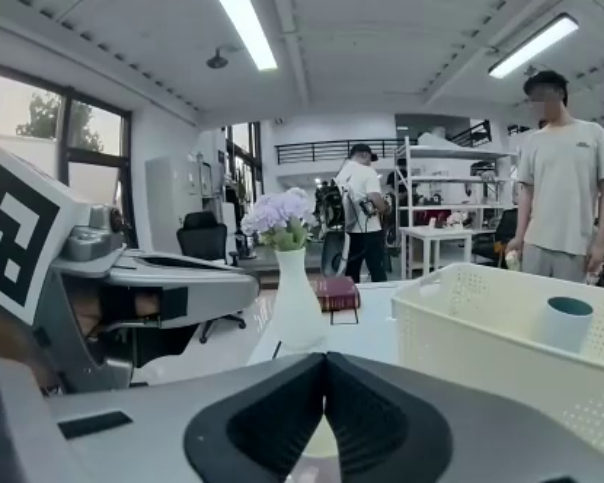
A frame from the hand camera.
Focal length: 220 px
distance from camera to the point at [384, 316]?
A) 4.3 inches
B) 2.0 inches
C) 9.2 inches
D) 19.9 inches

D)

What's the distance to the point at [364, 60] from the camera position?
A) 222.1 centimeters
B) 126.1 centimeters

A)

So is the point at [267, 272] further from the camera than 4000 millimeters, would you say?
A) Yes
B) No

B)

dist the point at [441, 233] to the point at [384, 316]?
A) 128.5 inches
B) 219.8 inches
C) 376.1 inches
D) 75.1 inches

D)

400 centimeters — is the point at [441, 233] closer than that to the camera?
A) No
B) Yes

B)

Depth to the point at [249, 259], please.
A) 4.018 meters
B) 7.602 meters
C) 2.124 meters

A)

